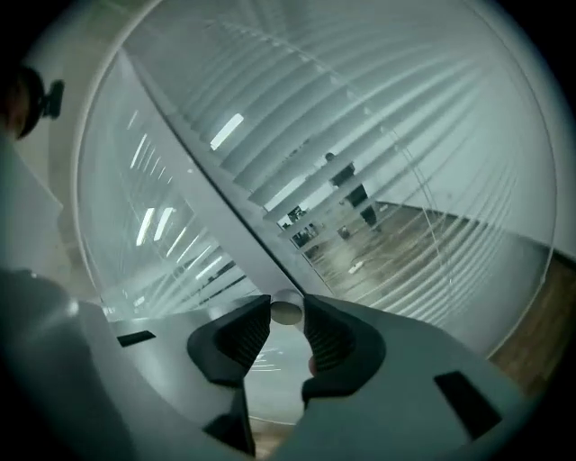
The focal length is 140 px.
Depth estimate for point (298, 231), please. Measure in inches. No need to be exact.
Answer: 5 inches
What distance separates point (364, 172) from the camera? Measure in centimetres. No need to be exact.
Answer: 11 centimetres
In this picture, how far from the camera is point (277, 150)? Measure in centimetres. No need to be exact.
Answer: 12 centimetres
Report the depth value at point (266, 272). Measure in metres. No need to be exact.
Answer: 0.11 metres
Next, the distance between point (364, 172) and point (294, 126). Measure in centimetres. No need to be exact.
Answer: 8 centimetres
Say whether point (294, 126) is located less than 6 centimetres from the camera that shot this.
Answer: No
